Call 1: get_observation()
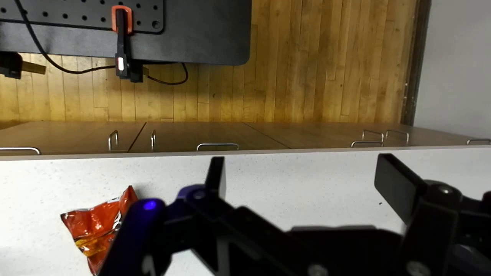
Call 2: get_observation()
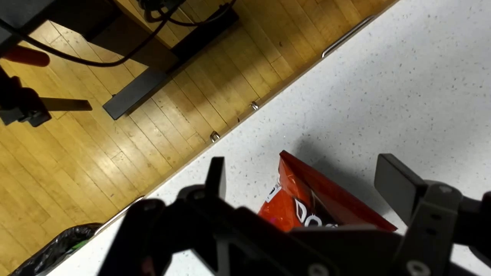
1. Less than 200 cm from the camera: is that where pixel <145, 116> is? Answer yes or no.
yes
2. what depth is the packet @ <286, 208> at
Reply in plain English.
It's roughly 28 cm from the lens.
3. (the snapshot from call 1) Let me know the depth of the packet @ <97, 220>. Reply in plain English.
51 cm.
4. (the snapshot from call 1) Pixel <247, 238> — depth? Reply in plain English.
It's 8 cm away.
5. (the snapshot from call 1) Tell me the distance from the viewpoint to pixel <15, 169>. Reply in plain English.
Depth: 48 cm.
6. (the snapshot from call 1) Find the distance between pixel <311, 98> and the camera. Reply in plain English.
I'd say 158 cm.
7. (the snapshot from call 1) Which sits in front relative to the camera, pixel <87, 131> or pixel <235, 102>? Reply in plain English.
Pixel <87, 131>.
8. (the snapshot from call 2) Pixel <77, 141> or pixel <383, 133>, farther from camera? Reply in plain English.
pixel <77, 141>
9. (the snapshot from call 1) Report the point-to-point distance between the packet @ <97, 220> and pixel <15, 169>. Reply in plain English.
Close to 16 cm.
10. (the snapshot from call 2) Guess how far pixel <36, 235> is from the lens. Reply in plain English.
That's 118 cm.
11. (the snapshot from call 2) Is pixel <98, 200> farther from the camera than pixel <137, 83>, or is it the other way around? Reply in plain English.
Farther: pixel <98, 200>
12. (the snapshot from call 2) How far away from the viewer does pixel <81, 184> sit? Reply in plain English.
Approximately 116 cm.
